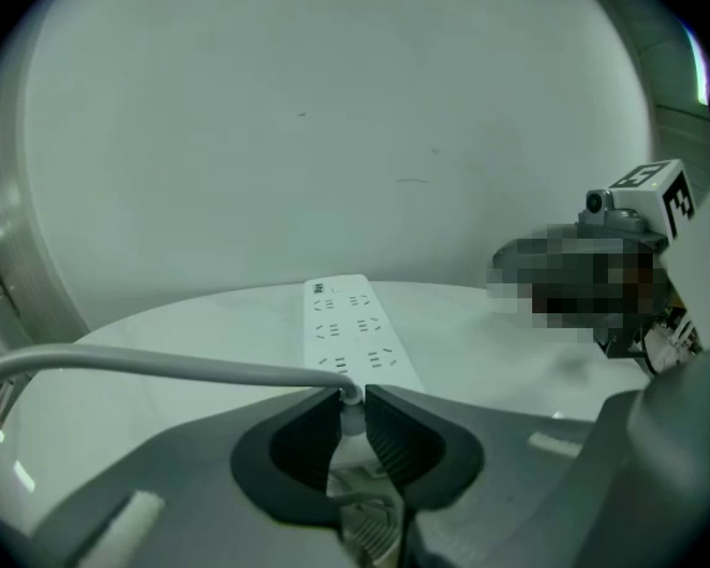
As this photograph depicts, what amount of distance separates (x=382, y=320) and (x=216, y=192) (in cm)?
27.4

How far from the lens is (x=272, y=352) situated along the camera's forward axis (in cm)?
18.6

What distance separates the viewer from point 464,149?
0.250m

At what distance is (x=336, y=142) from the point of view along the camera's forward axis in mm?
217

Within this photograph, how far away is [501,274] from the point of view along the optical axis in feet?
0.375

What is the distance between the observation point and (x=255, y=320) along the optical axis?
0.228 meters

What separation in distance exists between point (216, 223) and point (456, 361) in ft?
1.158

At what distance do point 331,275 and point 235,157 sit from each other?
0.747ft

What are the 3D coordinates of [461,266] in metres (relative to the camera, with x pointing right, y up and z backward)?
(0.230, 0.038, -0.375)

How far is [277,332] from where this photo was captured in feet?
0.694

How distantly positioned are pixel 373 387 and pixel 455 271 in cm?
35.7

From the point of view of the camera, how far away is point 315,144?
0.213m

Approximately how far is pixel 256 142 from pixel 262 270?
0.188m

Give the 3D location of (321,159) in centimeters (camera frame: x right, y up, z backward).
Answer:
(-4.4, 16.7, -22.5)

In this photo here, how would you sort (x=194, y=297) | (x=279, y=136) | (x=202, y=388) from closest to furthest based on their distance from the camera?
(x=202, y=388) < (x=279, y=136) < (x=194, y=297)

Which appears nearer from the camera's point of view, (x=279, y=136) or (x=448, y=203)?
(x=279, y=136)

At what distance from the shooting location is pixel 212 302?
0.841ft

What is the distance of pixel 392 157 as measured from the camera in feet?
0.791

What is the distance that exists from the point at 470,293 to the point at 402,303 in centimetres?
11.9

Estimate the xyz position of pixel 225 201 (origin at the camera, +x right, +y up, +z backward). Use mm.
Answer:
(-179, 117, -220)

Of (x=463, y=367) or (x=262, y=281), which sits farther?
(x=262, y=281)

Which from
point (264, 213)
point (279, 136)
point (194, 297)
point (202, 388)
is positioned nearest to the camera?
point (202, 388)
